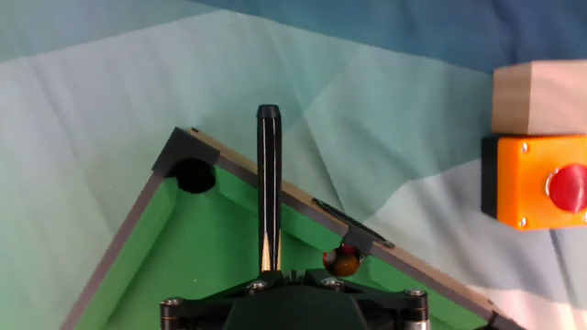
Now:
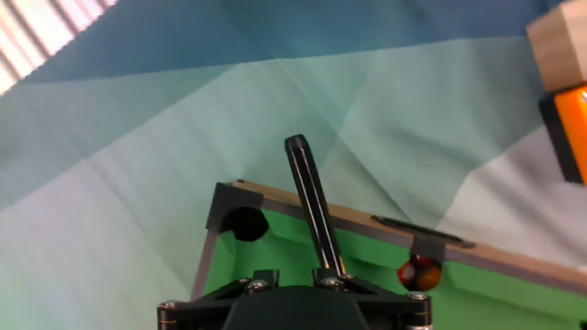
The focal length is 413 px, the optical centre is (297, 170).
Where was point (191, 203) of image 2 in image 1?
[134, 136]
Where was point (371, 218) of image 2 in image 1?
[314, 201]
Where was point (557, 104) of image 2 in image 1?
[499, 146]
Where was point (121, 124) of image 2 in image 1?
[77, 31]
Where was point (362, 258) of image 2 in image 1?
[298, 237]
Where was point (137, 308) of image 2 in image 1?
[46, 229]
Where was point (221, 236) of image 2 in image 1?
[165, 181]
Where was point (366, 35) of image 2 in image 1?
[356, 26]
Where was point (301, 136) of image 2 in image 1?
[276, 106]
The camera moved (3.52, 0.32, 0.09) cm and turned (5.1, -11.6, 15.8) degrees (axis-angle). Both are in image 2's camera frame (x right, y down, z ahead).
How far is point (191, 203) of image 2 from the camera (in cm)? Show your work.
Same point in image 1: (134, 136)
Lens distortion: small
Corrected for the turn = (134, 136) rotated by (-5.1, 11.6, -15.8) degrees = (226, 205)
Parallax in x = 226 - 191 = 35 px
Pixels from centre = 226 - 297 = -71 px
Depth = (focal length × move right - pixels from centre × move ahead) / parallax = (413 × 3.52 - (-71) × 0.09) / 35 = (1453.76 - (-6.39)) / 35 = 1460.15 / 35 = 41.7 cm
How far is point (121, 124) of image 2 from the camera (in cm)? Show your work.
Same point in image 1: (77, 31)
Lens distortion: small
Corrected for the turn = (77, 31) rotated by (-5.1, 11.6, -15.8) degrees = (156, 128)
Parallax in x = 156 - 121 = 35 px
Pixels from centre = 156 - 297 = -141 px
Depth = (focal length × move right - pixels from centre × move ahead) / parallax = (413 × 3.52 - (-141) × 0.09) / 35 = (1453.76 - (-12.69)) / 35 = 1466.45 / 35 = 41.9 cm
